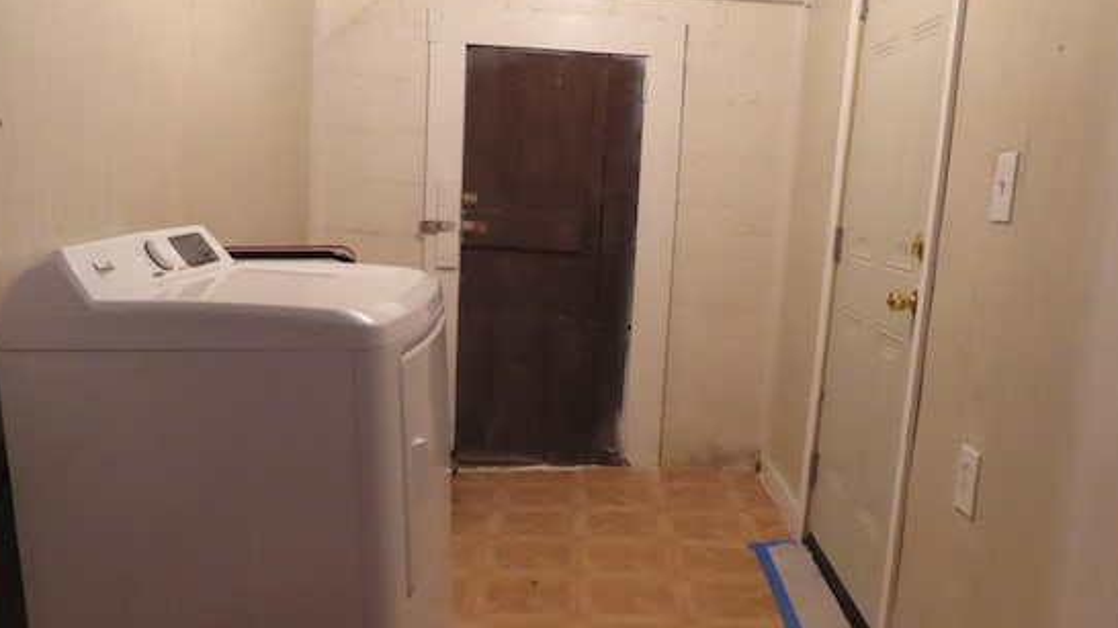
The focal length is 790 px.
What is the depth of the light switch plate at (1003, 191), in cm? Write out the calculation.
Endpoints: (1007, 151), (999, 223)
Physical span: about 13.2 cm
Span in the image = sqrt((1007 - 999)^2 + (223 - 151)^2) = 72 px
Distance = focal length * physical span / span in the image = 790 * 13.2 / 72 = 144.8 cm
